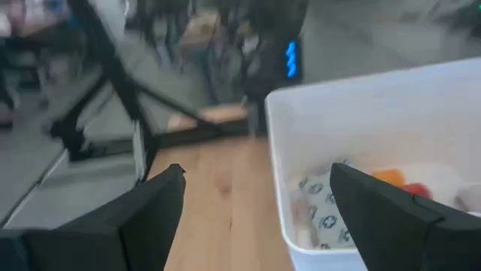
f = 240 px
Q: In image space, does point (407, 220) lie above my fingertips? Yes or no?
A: no
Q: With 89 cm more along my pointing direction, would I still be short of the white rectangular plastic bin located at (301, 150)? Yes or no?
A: no
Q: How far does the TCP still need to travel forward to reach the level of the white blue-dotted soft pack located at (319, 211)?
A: roughly 29.2 cm
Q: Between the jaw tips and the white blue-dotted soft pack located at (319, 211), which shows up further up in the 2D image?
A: the jaw tips
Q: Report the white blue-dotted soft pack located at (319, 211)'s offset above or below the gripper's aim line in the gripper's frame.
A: 24.5 cm down
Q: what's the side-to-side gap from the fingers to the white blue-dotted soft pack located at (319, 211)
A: 14.3 cm right
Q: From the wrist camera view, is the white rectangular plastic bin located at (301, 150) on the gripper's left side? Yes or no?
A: no
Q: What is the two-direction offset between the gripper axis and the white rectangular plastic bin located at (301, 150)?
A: 11.3 cm right and 14.7 cm down
